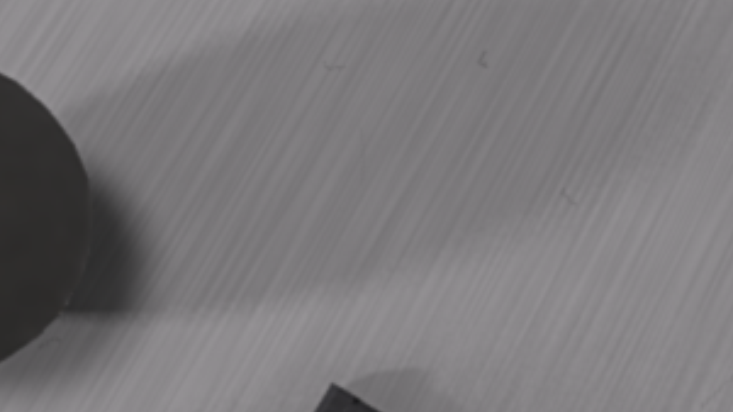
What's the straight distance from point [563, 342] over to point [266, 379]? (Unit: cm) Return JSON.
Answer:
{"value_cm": 7.1}
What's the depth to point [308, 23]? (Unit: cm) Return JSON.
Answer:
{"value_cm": 25.9}
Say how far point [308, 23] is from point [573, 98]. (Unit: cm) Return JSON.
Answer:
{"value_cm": 6.9}
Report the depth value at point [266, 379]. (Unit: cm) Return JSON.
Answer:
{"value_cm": 23.9}
